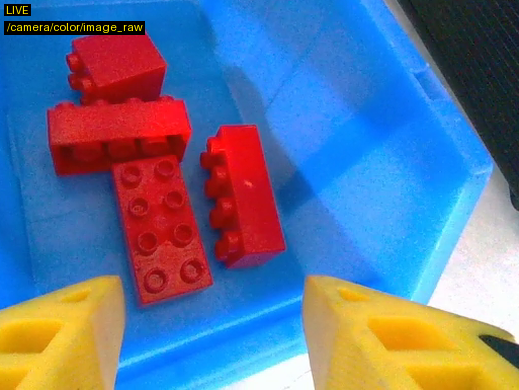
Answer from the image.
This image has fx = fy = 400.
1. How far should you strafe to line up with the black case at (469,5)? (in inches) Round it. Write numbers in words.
right by seven inches
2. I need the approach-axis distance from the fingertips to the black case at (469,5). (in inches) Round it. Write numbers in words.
eight inches
